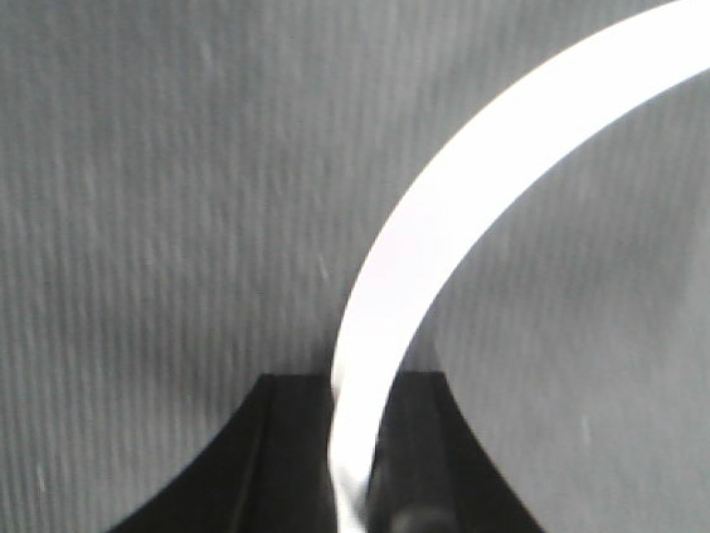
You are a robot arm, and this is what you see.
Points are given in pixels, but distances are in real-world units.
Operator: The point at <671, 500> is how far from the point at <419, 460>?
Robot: 7.3cm
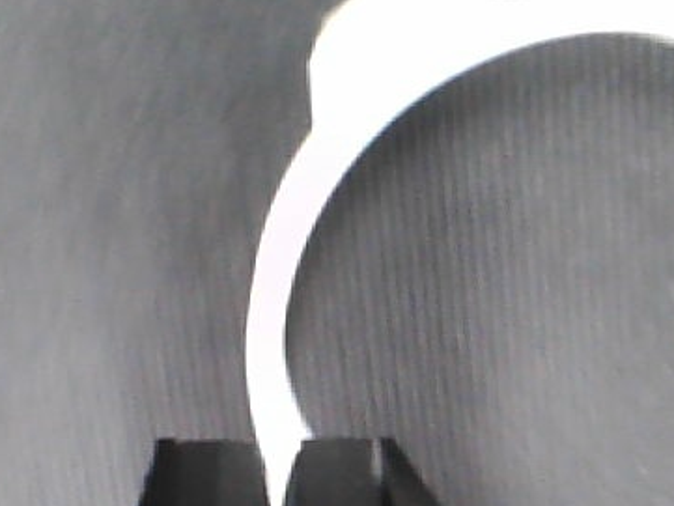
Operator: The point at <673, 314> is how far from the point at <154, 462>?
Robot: 10.5cm
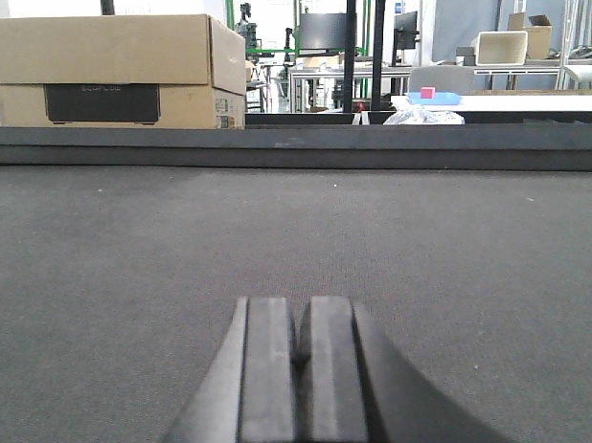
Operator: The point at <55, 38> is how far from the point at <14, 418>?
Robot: 82.3cm
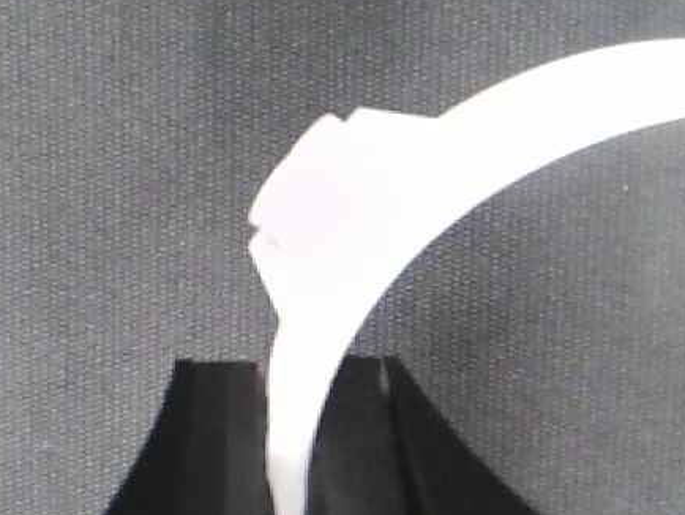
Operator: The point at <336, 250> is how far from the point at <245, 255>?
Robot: 10.0cm
